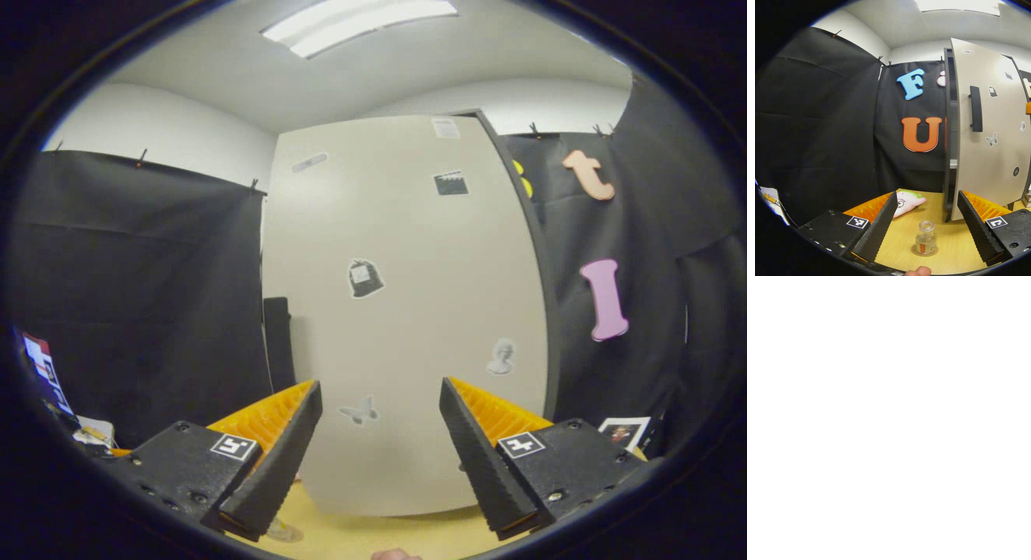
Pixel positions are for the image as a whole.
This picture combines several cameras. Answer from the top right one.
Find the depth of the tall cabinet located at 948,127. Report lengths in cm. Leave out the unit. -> 39.9
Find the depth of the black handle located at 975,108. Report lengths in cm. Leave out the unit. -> 23.3
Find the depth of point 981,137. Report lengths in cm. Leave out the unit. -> 25.0
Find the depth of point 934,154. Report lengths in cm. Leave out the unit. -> 82.6
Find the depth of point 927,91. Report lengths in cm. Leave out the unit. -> 93.6
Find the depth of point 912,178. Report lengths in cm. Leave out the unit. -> 89.4
